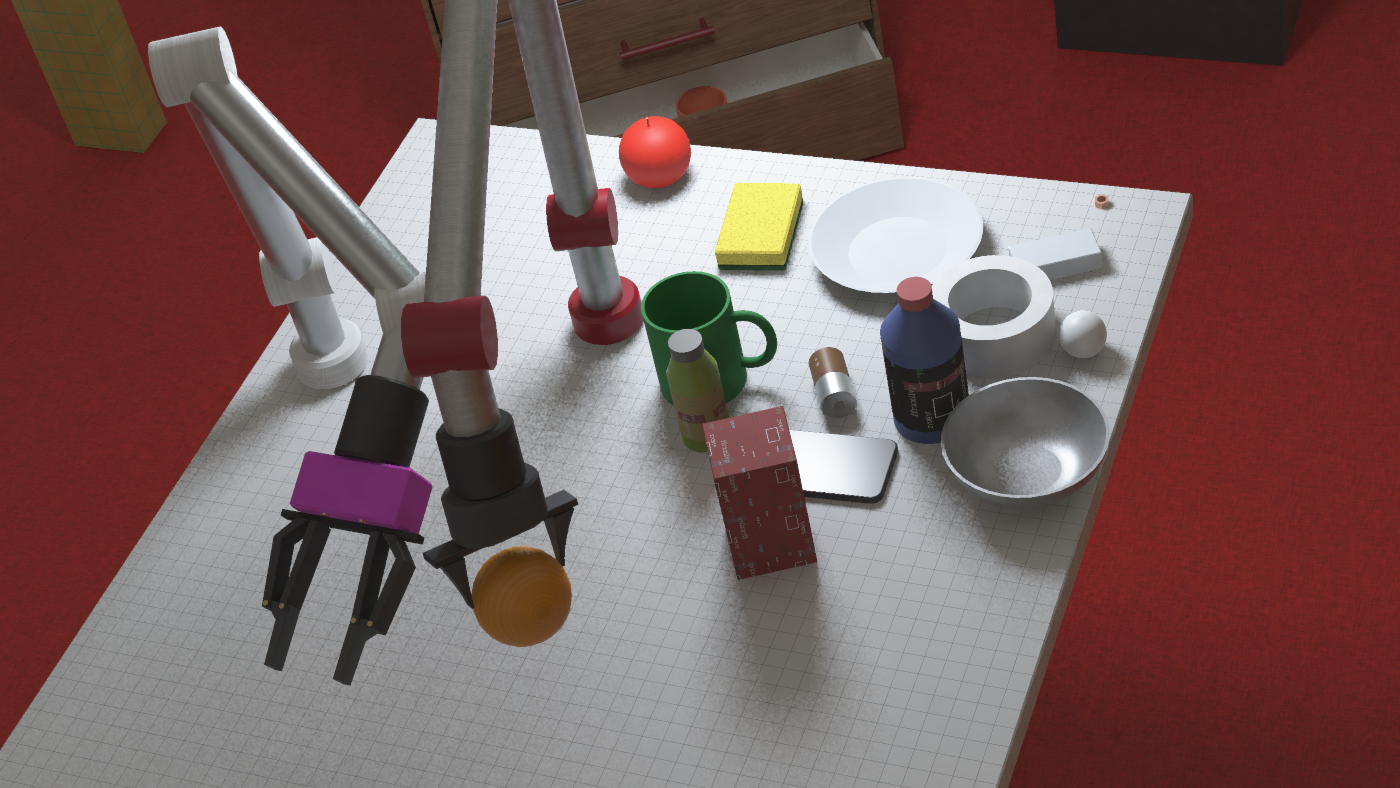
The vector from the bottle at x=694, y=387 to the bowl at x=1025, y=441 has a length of 1 foot.
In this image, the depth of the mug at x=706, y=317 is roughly 7 feet.
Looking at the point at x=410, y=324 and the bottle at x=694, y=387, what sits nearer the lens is the point at x=410, y=324.
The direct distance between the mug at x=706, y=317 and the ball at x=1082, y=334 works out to 1 foot.
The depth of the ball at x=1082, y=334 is 7 feet.
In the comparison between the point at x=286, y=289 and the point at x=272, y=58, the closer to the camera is the point at x=286, y=289.
